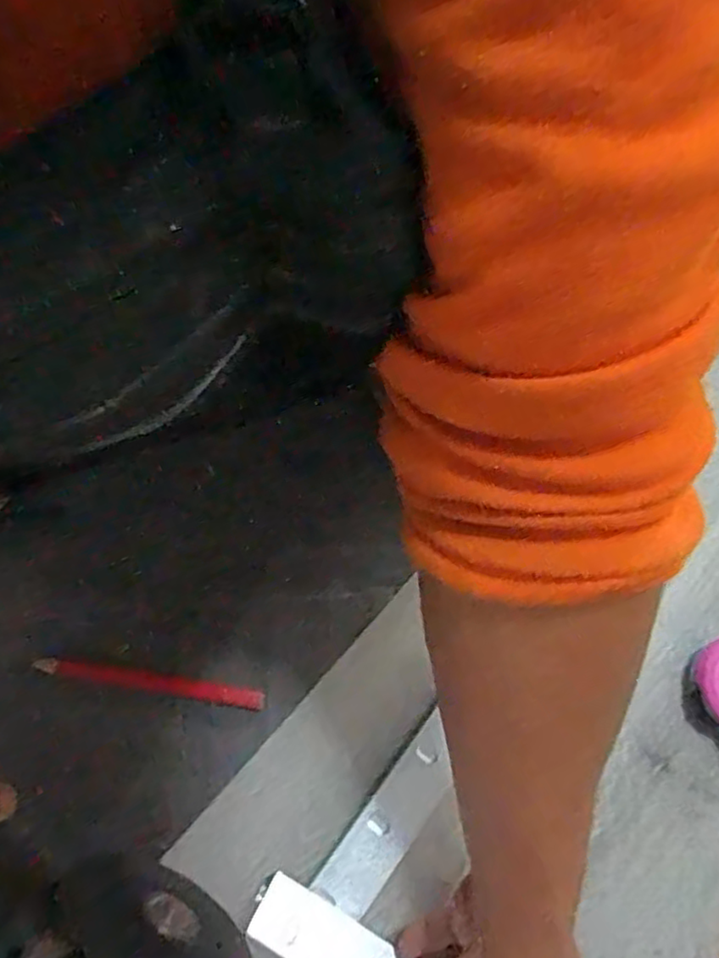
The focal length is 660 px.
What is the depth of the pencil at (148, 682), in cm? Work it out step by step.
Opposite edges: (33, 662), (265, 702)
Actual size across the view ≈ 16.5 cm
Apparent size = sqrt((265 - 33)^2 + (702 - 662)^2) = 235 px
Depth = focal length * actual size / apparent size = 660 * 16.5 / 235 = 46.3 cm
